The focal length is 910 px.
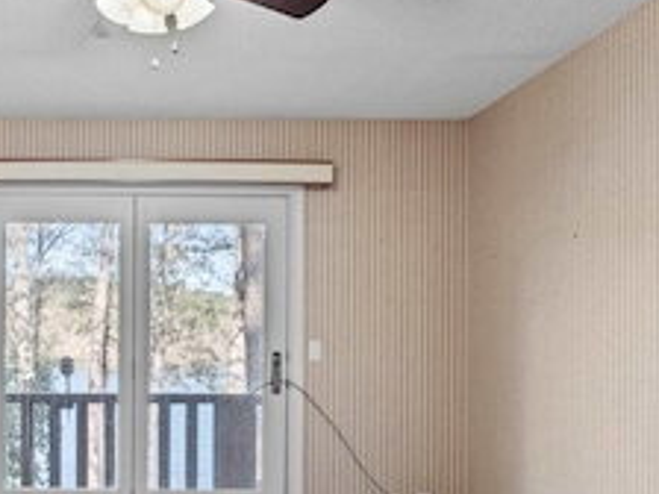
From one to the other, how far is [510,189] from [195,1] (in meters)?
2.64

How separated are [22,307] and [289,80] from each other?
1.97 m

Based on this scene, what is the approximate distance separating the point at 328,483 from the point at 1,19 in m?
3.11

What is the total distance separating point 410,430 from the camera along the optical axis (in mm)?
5392

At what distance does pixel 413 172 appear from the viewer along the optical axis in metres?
5.60

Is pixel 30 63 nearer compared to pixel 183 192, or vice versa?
pixel 30 63

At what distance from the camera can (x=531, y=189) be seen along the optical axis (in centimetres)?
490

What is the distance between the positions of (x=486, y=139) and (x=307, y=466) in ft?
6.77

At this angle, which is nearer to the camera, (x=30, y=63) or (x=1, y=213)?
(x=30, y=63)

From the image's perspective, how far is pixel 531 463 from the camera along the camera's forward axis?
15.4 feet

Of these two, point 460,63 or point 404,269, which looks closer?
point 460,63

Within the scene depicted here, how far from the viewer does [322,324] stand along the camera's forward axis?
5348mm

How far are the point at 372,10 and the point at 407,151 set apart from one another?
1829 millimetres

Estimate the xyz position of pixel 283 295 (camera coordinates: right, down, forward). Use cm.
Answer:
(-28, 29, 537)

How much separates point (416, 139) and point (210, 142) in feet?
3.92

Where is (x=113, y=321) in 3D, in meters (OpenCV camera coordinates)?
(-1.25, 0.43, 5.15)

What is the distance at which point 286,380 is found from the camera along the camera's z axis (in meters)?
5.29

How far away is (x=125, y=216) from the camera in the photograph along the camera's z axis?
5.25 metres

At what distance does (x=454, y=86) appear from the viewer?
16.3ft

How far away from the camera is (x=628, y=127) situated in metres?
4.08

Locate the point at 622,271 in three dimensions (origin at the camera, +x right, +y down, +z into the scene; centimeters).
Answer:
(114, 13, 406)
